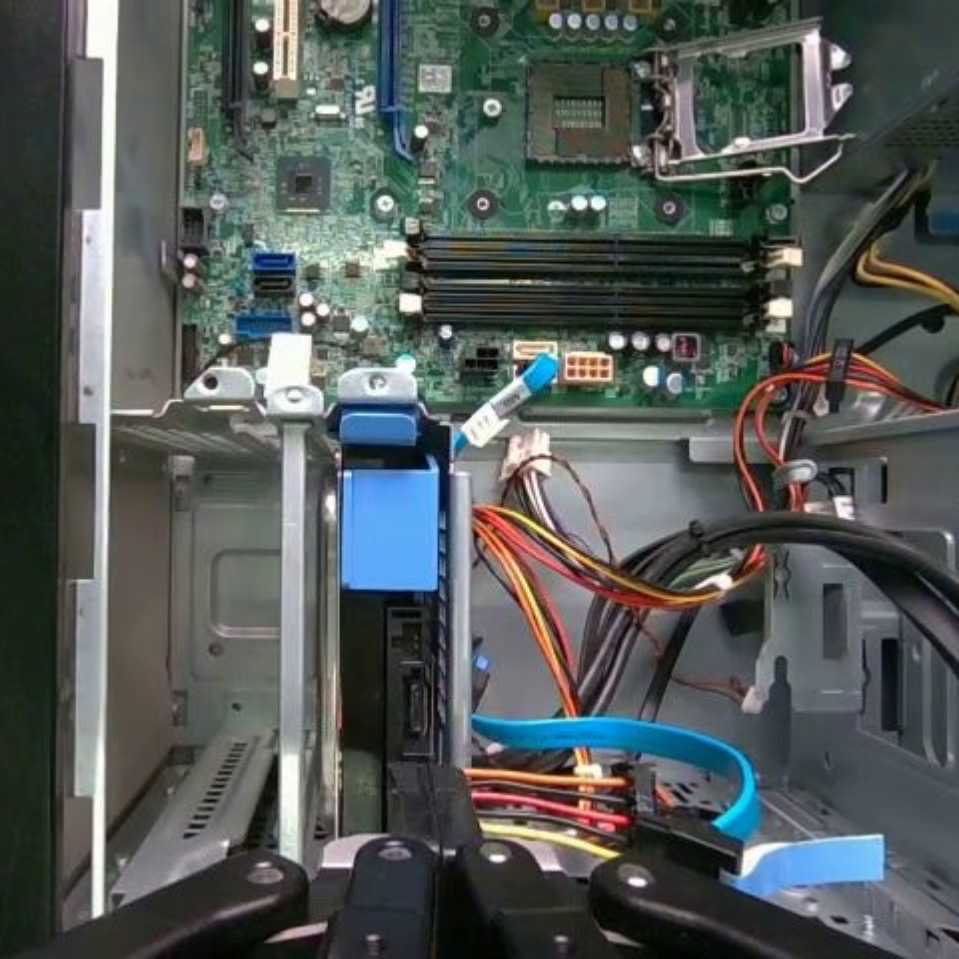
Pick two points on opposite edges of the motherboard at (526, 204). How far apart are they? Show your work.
Physical size ≈ 23.9 cm
Edge pixels: (184, 204), (788, 204)
Apparent size = 788 − 184 = 604 px
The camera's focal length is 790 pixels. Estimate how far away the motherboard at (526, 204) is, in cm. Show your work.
Depth = focal length × physical size / apparent size = 790 × 23.9 / 604 = 31.3 cm
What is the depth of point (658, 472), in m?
0.323
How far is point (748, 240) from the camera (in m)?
0.305
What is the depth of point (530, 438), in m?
0.313
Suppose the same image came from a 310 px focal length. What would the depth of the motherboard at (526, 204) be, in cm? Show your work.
Depth = focal length × physical size / apparent size = 310 × 23.9 / 604 = 12.3 cm
